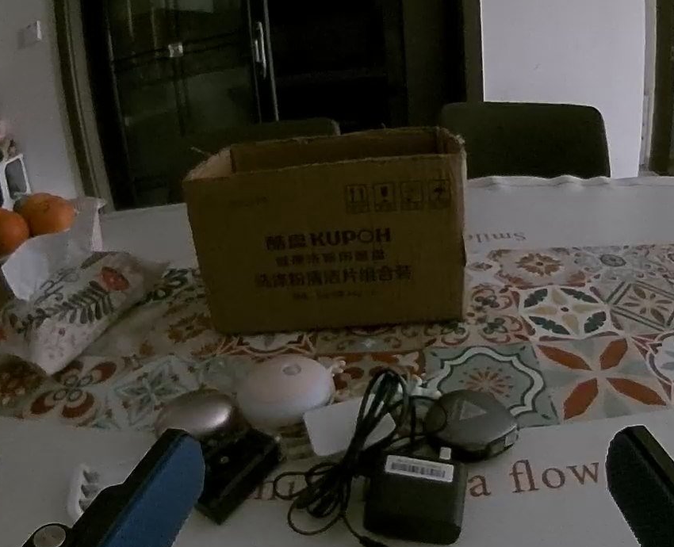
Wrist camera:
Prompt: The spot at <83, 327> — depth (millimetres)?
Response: 441 millimetres

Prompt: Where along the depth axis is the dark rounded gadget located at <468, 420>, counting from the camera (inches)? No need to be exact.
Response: 11 inches

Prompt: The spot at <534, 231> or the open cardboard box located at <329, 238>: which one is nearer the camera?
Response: the open cardboard box located at <329, 238>

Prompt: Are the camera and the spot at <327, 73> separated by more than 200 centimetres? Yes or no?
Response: no

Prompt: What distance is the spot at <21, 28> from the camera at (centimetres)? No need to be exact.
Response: 151 centimetres

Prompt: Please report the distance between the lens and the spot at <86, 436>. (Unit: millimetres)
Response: 342 millimetres

